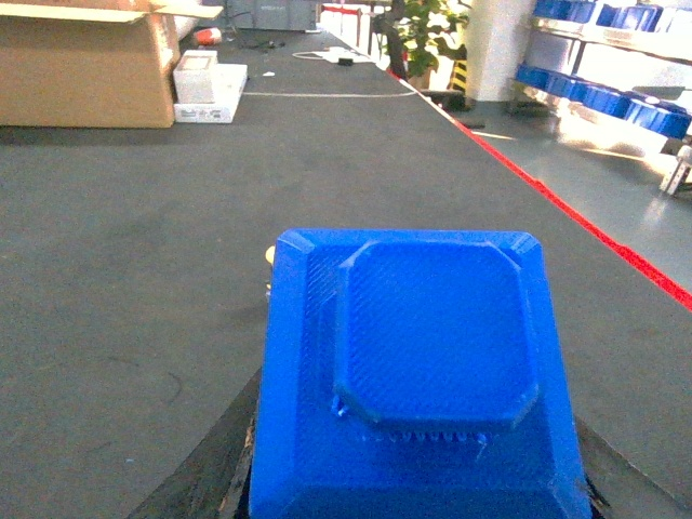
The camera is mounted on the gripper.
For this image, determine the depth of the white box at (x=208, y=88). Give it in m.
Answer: 1.073 metres.
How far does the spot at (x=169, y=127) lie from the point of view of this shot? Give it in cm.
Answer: 106.3 centimetres.
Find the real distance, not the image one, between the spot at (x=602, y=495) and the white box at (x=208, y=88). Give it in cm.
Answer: 118.9 centimetres.
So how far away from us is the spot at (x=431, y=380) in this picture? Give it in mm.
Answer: 61 millimetres.
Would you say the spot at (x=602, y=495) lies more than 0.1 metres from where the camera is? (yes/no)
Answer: No.
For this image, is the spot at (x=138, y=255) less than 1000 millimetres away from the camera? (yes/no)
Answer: Yes.
